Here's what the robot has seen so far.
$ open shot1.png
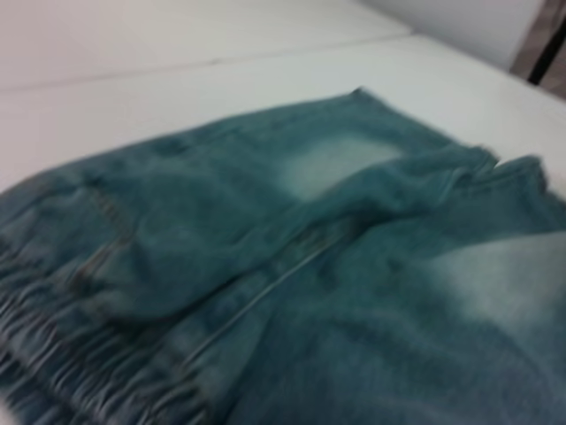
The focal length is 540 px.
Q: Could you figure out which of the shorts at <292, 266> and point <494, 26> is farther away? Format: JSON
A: {"value": "point <494, 26>"}
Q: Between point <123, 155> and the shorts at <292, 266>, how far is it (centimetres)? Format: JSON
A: {"value_cm": 15.4}
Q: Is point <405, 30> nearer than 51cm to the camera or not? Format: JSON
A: {"value": false}
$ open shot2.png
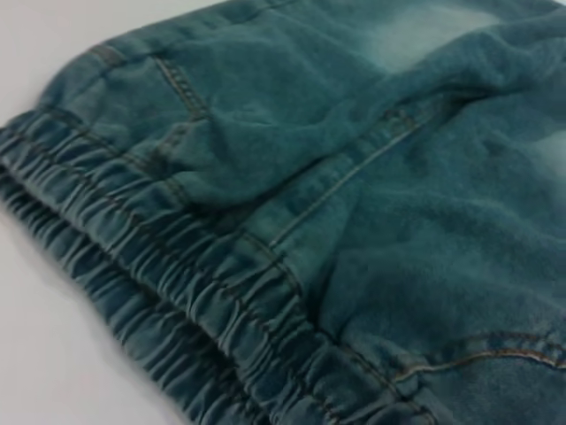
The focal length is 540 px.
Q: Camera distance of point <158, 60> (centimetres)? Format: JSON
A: {"value_cm": 32.6}
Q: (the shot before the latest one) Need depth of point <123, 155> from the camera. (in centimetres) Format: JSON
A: {"value_cm": 39.7}
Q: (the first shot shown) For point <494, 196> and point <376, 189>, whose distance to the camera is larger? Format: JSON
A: {"value": "point <494, 196>"}
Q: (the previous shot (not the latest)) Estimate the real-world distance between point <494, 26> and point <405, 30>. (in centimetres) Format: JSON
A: {"value_cm": 14.5}
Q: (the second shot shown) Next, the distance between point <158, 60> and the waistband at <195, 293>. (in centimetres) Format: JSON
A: {"value_cm": 16.2}
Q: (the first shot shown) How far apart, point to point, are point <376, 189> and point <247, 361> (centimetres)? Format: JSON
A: {"value_cm": 17.5}
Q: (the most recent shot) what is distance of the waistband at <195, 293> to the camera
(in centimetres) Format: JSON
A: {"value_cm": 23.2}
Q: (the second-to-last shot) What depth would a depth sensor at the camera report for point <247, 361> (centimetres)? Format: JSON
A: {"value_cm": 28.3}
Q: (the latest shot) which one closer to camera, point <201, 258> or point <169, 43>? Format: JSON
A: {"value": "point <201, 258>"}
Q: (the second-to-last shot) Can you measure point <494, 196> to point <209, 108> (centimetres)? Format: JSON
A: {"value_cm": 27.5}
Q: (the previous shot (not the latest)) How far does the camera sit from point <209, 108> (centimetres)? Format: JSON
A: {"value_cm": 51.4}
